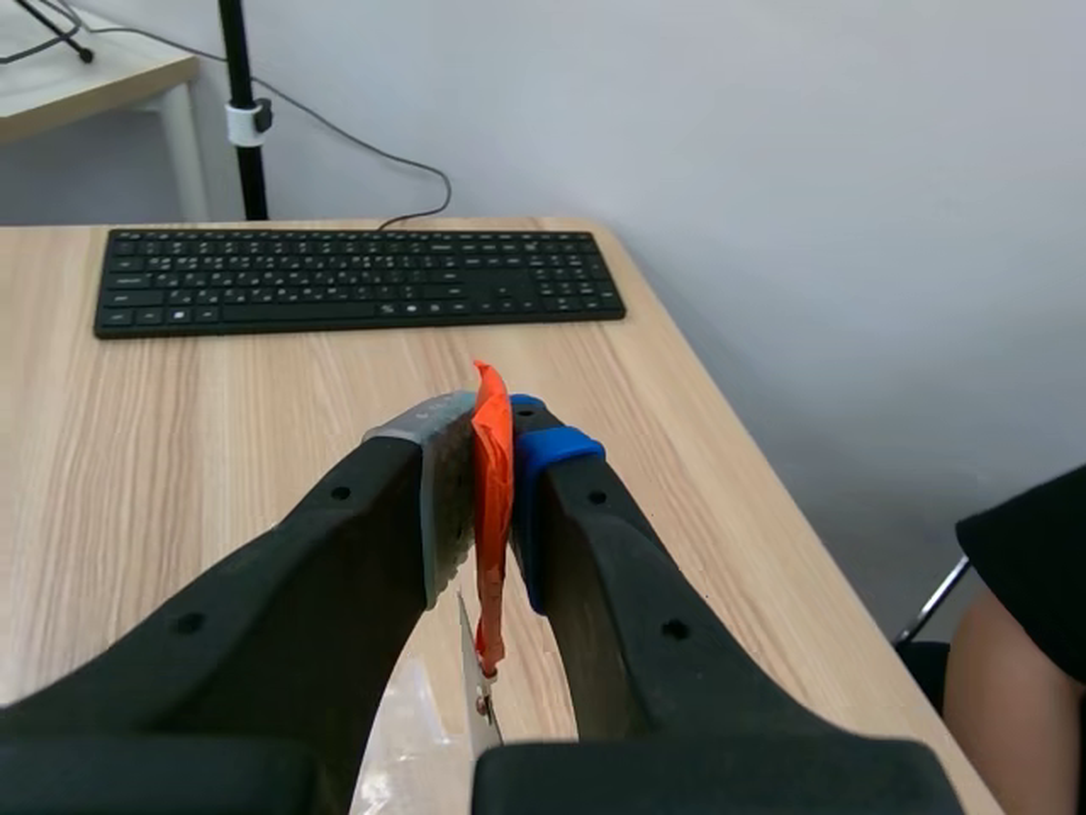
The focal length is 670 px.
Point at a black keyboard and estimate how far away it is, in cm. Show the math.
Pixel: (175, 281)
Opposite edges: (102, 283), (613, 283)
Size in pixels = 613 - 102 = 511 px
True size ~ 40.8 cm
Depth = focal length * true size / size in pixels = 670 * 40.8 / 511 = 53.5 cm
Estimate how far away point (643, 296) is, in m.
0.631
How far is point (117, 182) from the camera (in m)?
0.839
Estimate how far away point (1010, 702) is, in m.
0.478
